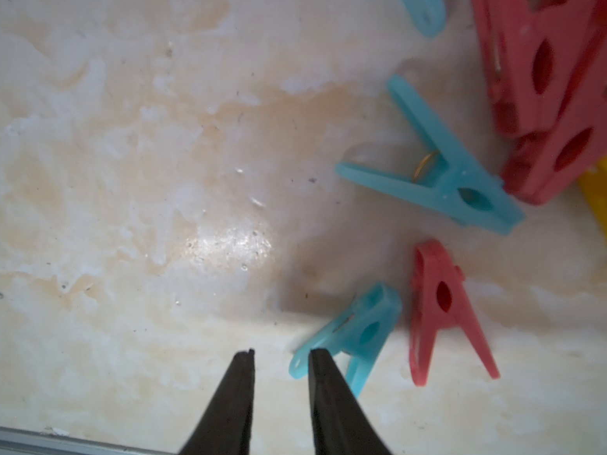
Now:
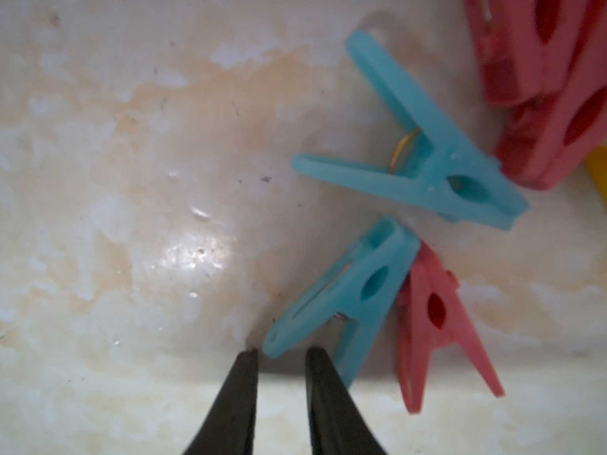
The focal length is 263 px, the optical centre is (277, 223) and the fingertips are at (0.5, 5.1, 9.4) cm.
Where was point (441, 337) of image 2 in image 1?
[446, 319]
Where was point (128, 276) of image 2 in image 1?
[195, 248]
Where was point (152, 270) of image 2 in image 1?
[214, 246]
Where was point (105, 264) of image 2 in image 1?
[178, 237]
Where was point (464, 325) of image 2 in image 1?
[466, 311]
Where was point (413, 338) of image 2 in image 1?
[423, 317]
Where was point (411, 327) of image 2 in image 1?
[421, 307]
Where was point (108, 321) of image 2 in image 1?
[173, 284]
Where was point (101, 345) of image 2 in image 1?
[164, 303]
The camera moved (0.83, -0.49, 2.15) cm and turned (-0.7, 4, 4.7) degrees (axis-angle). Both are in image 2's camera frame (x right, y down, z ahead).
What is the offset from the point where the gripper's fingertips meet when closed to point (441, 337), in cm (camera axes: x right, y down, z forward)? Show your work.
Match in image 1: (446, 319)
Lens distortion: small
With the camera's turn undone = (446, 319) rotated by (0.7, -4, -4.7) degrees = (427, 299)
Disparity in y = 299 − 337 = -38 px
Pixels from centre = 299 − 223 = 76 px
Depth = (focal length × move down − pixels from centre × move ahead) ÷ disparity = (263 × (-0.49) − 76 × 2.15) ÷ (-38) = (-128.87 − 163.4) ÷ (-38) = -292.27 ÷ (-38) = 7.7 cm
Right of the camera ≈ 4.8 cm
Down from the camera ≈ 3.1 cm
From the fingertips = (right, down, depth) − fingertips = (4.8, 3.1, 7.7) − (0.5, 5.1, 9.4) = (4.3, -2.0, -1.7) cm
If I closed now, would that point be between the fingertips? no
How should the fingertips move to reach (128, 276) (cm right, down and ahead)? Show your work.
Match in image 1: (195, 248)
Lens distortion: small
With the camera's turn undone = (195, 248) rotated by (0.7, -4, -4.7) degrees = (177, 253)
Disparity in x = 177 − 128 = 49 px
Pixels from centre = 177 − 277 = -100 px
Depth = (focal length × move right − pixels from centre × move ahead) ÷ disparity = (263 × 0.83 − (-100) × 2.15) ÷ 49 = (218.29 − (-215)) ÷ 49 = 433.29 ÷ 49 = 8.8 cm
Right of the camera = (x − centre x) × depth ÷ focal length = (128 − 277) × 8.8 ÷ 263 = -5.0 cm
Down from the camera = (y − centre y) × depth ÷ focal length = (276 − 223) × 8.8 ÷ 263 = 1.8 cm
From the fingertips = (right, down, depth) − fingertips = (-5.0, 1.8, 8.8) − (0.5, 5.1, 9.4) = (-5.5, -3.3, -0.6) cm
If I closed now, would that point be between the fingertips? no
